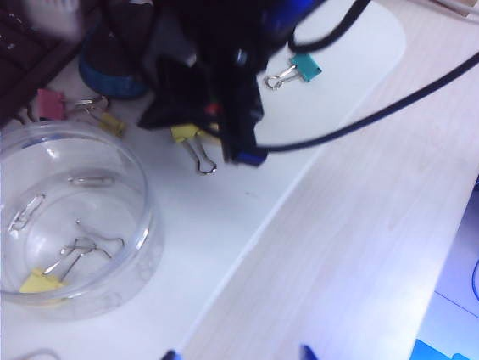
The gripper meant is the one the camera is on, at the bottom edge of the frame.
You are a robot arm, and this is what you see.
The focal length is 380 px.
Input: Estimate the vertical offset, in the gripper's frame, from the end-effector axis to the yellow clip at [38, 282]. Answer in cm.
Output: 7.3 cm down
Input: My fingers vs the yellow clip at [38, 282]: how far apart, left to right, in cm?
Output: 13.5 cm to the left
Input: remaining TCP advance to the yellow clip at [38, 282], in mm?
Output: about 113 mm
